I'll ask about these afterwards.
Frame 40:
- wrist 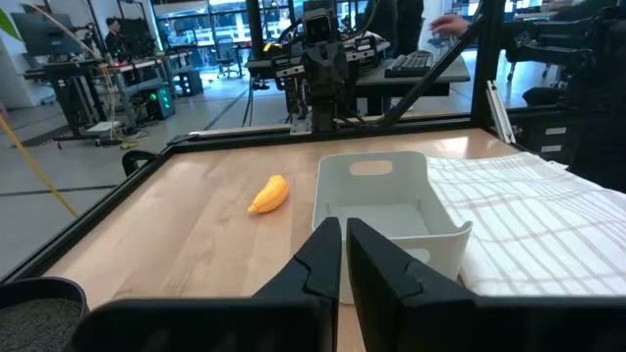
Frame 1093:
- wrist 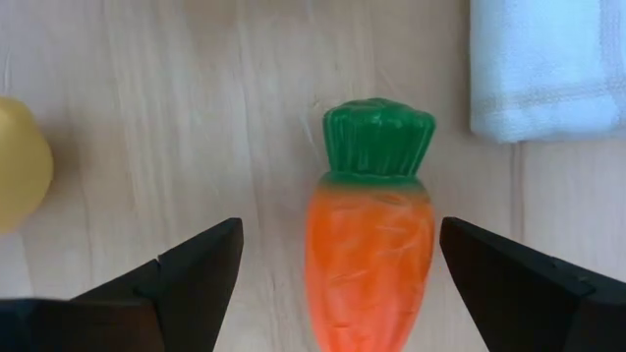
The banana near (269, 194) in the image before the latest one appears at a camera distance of 18.4 in.
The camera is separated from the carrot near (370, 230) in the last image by 3.3 in.
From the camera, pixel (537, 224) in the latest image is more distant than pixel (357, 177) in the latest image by 1.1 in.
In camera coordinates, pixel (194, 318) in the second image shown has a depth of 2.9 in.
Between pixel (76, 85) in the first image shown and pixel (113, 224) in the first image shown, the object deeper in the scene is pixel (76, 85) in the first image shown.
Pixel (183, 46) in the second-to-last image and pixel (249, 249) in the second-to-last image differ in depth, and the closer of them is pixel (249, 249) in the second-to-last image.
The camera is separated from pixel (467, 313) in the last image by 4.8 in.
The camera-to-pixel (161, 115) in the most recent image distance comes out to 4.6 in.
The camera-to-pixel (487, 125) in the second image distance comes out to 4.0 in.
